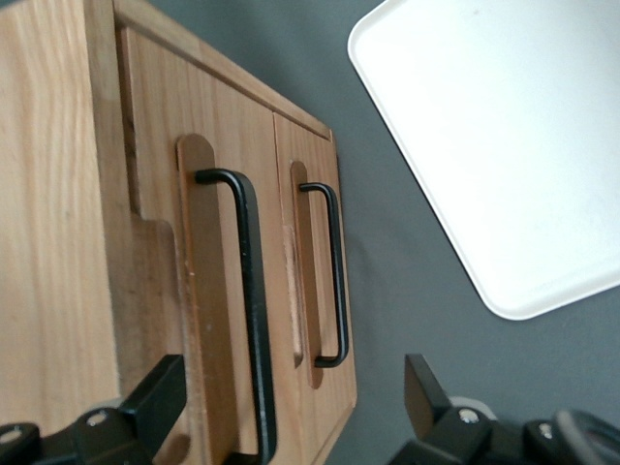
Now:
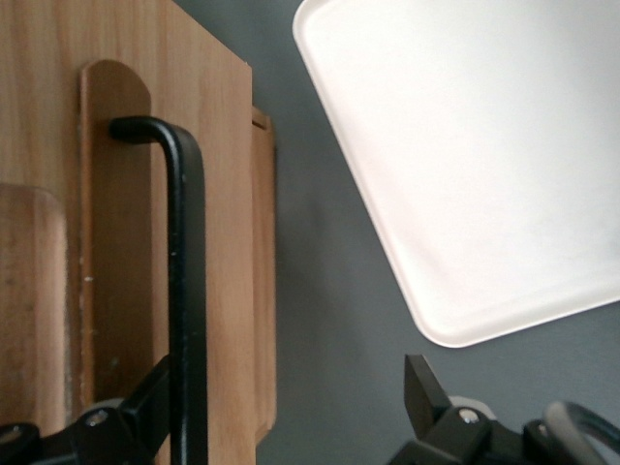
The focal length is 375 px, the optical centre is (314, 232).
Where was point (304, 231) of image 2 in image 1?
[371, 227]
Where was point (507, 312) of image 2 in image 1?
[565, 284]
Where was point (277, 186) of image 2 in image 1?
[342, 189]
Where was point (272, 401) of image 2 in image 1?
[354, 381]
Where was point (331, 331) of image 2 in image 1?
[403, 315]
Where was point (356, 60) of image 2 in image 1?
[407, 72]
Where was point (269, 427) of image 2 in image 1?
[353, 405]
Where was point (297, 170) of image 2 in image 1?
[360, 174]
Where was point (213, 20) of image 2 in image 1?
[270, 47]
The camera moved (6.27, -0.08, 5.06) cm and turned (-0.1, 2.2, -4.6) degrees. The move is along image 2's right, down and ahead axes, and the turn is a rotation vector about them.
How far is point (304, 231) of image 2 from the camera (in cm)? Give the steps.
Same point in image 1: (371, 227)
Lens distortion: small
Without the rotation = (371, 227) rotated by (0.1, -2.2, 4.6) degrees = (357, 230)
Shift in x = 357 - 304 = 53 px
Pixels from centre = 357 - 314 = 43 px
Depth = (focal length * move right - pixels from centre * move ahead) / shift = (375 * 6.27 - 43 * 5.06) / 53 = (2351.25 - 217.58) / 53 = 2133.67 / 53 = 40.3 cm
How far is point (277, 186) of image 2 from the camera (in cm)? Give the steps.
Same point in image 1: (342, 189)
Lens distortion: small
Without the rotation = (342, 189) rotated by (0.1, -2.2, 4.6) degrees = (331, 190)
Shift in x = 331 - 277 = 54 px
Pixels from centre = 331 - 314 = 17 px
Depth = (focal length * move right - pixels from centre * move ahead) / shift = (375 * 6.27 - 17 * 5.06) / 54 = (2351.25 - 86.02) / 54 = 2265.23 / 54 = 41.9 cm
